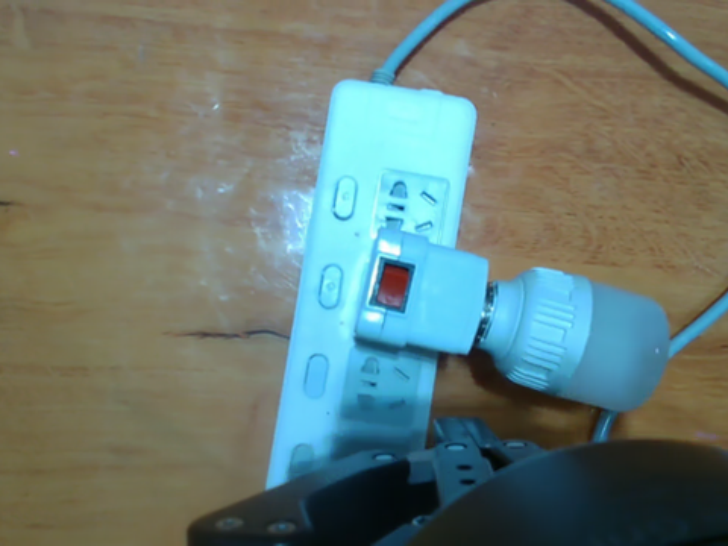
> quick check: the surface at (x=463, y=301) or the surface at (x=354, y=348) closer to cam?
The surface at (x=463, y=301).
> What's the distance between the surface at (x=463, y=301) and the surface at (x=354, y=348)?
7.6 centimeters.
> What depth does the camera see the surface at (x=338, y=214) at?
31.7 centimeters.
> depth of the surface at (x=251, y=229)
35.0 centimeters.
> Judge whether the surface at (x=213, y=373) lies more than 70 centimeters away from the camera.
No.
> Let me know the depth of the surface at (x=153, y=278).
34.7 centimeters.
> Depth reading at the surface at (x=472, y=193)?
35.4 centimeters.
